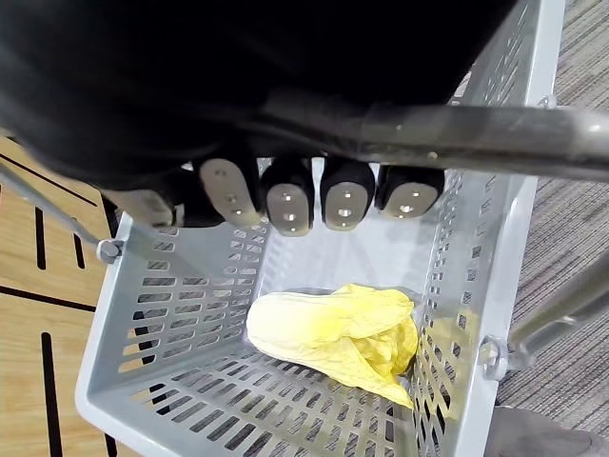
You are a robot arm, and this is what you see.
Prompt: Please report how much more distance separates the camera from the spot at pixel x=266, y=252 than from the spot at pixel x=168, y=157.
Response: 11.3 in

Prompt: The spot at pixel x=310, y=352 is how far from the camera?
Response: 10.4 in

Prompt: Is the spot at pixel x=592, y=269 nearer than 1.4 in to the camera or not?
Response: no

Prompt: Which is closest to the camera between the spot at pixel x=39, y=378 and the spot at pixel x=80, y=110?
Response: the spot at pixel x=80, y=110

